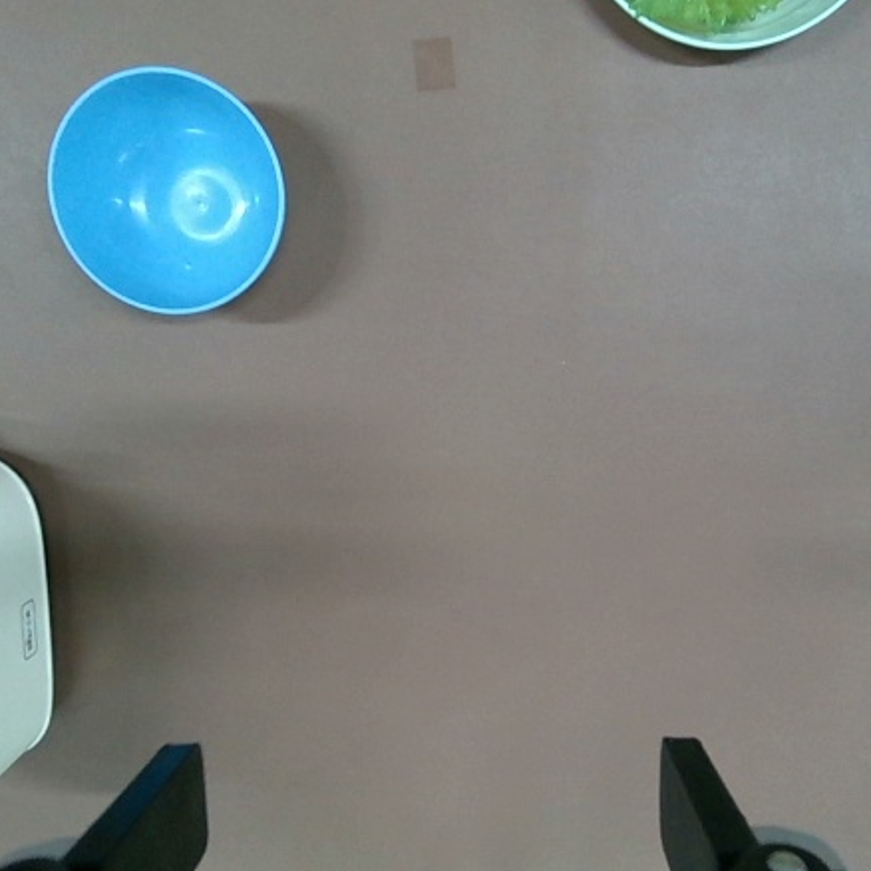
Do you know how wide the blue bowl at (164,177) is, in m? Round it.
=> 0.13 m
I want to know how far the blue bowl at (164,177) is from the camera. In m, please. Round it.
=> 0.47 m
